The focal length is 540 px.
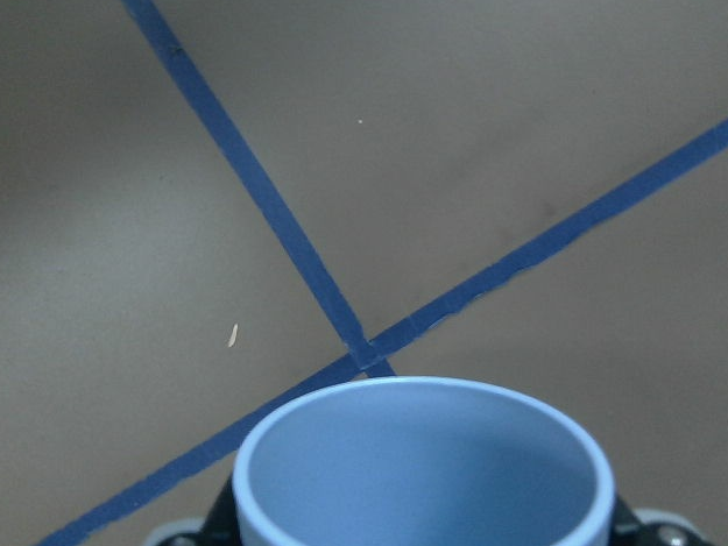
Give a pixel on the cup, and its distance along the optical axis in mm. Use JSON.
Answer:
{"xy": [421, 470], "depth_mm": 146}

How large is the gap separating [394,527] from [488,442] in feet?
0.115

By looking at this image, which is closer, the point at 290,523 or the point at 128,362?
the point at 290,523

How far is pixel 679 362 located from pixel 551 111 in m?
0.115

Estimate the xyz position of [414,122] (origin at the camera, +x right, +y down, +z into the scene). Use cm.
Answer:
(2.0, -5.9, 21.1)

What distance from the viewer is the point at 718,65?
0.214 meters

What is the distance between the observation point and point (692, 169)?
0.215m

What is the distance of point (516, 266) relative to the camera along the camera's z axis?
0.706 feet

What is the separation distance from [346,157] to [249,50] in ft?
0.180

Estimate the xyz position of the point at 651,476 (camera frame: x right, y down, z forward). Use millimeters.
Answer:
(119, 84, 222)

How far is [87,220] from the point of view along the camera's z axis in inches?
8.24

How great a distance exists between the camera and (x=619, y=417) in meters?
0.220

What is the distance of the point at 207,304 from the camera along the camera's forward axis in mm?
212

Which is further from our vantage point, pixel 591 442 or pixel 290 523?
pixel 591 442

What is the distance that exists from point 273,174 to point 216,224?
30 mm

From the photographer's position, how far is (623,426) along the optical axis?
220mm

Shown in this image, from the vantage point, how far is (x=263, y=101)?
209 millimetres

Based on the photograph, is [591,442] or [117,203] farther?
[117,203]
